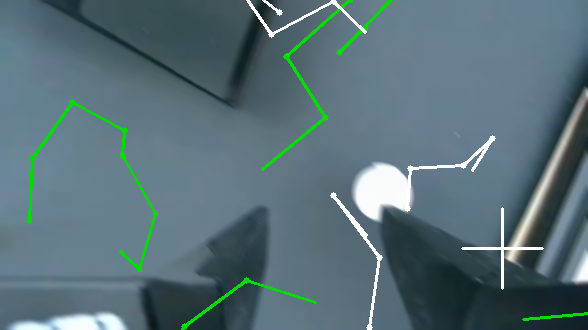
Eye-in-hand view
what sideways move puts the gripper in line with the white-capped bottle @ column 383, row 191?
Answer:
3.1 centimeters to the right
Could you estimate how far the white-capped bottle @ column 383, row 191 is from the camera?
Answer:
14.0 centimeters
